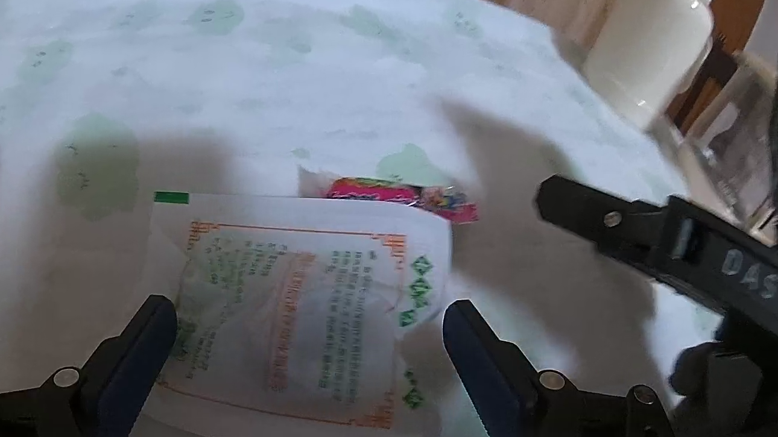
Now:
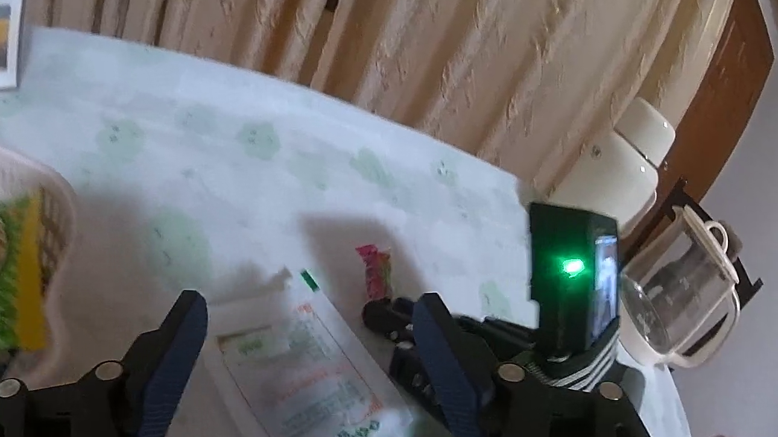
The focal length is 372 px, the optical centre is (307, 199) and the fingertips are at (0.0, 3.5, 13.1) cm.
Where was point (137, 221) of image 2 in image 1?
[50, 143]
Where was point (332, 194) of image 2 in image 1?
[317, 56]
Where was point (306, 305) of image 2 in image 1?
[283, 189]
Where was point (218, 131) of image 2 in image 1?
[163, 20]
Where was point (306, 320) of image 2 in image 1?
[286, 206]
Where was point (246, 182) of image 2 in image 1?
[197, 63]
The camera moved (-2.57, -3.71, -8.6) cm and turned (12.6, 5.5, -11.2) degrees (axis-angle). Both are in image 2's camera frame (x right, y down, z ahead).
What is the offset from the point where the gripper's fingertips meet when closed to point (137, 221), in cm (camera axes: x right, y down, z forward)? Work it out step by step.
Match in image 1: (50, 143)
Lens distortion: too large to triangulate
Depth by eye ≈ 23.5 cm
Right of the camera ≈ -11.6 cm
Down from the camera ≈ 1.5 cm
From the fingertips = (right, down, depth) − fingertips = (-11.6, 1.5, 23.5) − (0.0, 3.5, 13.1) = (-11.6, -2.0, 10.4) cm
Between the fingers? no
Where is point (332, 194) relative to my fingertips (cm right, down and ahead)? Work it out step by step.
Match in image 1: (317, 56)
Lens distortion: too large to triangulate
Depth by eye ≈ 33.6 cm
Right of the camera = (x − centre x) × depth ÷ focal length = (332 − 307) × 33.6 ÷ 372 = 2.3 cm
Down from the camera = (y − centre y) × depth ÷ focal length = (194 − 199) × 33.6 ÷ 372 = -0.5 cm
From the fingertips = (right, down, depth) − fingertips = (2.3, -0.5, 33.6) − (0.0, 3.5, 13.1) = (2.3, -4.0, 20.5) cm
Between the fingers? no
